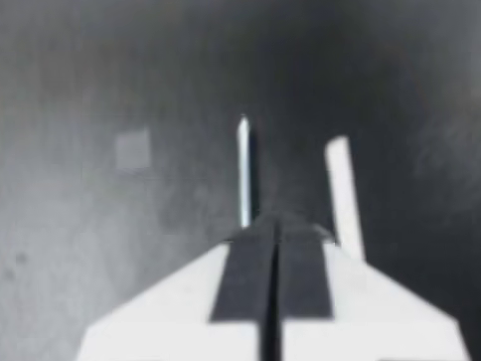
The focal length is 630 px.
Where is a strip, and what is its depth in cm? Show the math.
Position in the image: (341, 192)
Endpoints: (331, 201), (356, 198)
Apparent size = sqrt((356 - 331)^2 + (201 - 198)^2) = 25 px
Physical size ≈ 1.3 cm
Depth = focal length * physical size / apparent size = 630 * 1.3 / 25 = 32.8 cm
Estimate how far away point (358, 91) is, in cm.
33.0
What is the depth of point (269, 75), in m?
0.339
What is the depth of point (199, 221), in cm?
32.3
